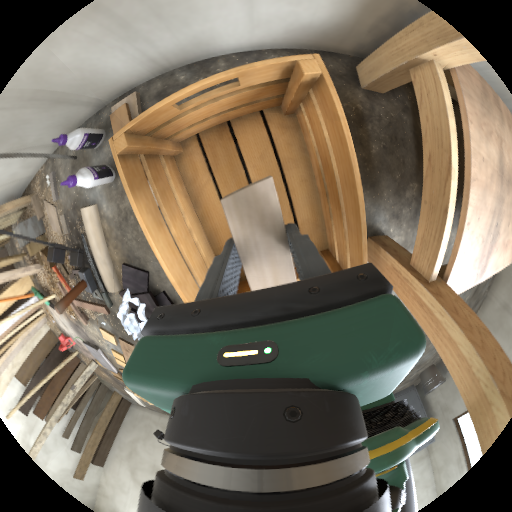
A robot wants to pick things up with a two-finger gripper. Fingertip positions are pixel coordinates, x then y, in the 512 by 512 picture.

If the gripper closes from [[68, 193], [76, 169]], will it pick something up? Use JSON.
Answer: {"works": true}

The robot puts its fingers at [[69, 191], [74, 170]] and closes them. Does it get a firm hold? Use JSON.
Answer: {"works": true}

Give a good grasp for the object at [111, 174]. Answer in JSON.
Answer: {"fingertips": [[69, 194], [76, 170]]}

